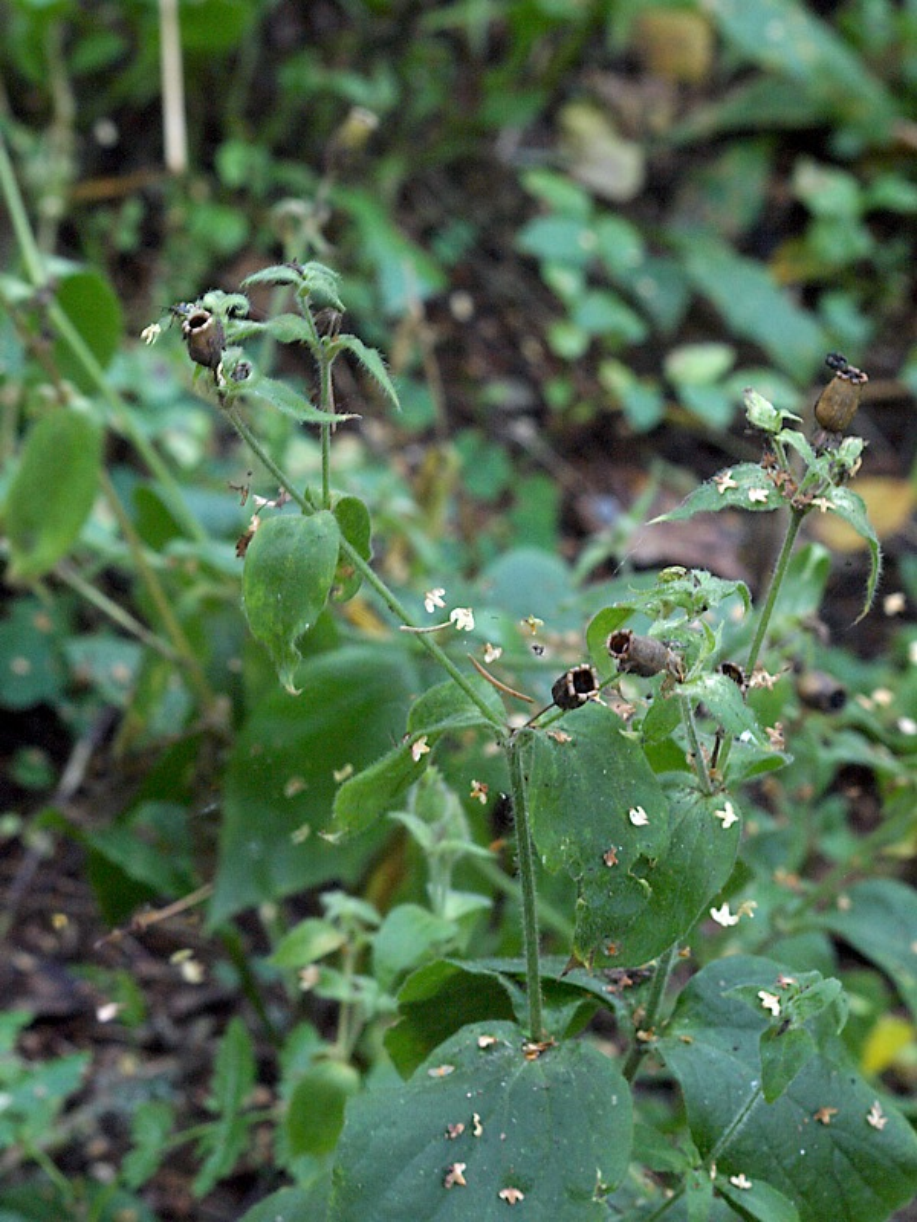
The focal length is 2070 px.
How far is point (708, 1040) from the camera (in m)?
0.36
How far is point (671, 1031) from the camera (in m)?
0.37
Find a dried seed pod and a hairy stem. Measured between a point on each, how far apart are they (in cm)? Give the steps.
Dried seed pod: at (644, 656), depth ≈ 31.8 cm
Hairy stem: at (528, 885), depth ≈ 34.8 cm
Gap in the image plane ≈ 4.3 cm
Depth gap = 34.8 - 31.8 = 3.0 cm
Straight-line distance = √(gap in the image plane² + depth gap²) = √(4.3² + 3.0²) = 5.2 cm
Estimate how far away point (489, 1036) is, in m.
0.35
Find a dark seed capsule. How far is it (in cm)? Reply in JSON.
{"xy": [839, 394], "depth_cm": 33.0}
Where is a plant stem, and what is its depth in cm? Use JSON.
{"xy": [364, 570], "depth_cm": 33.1}
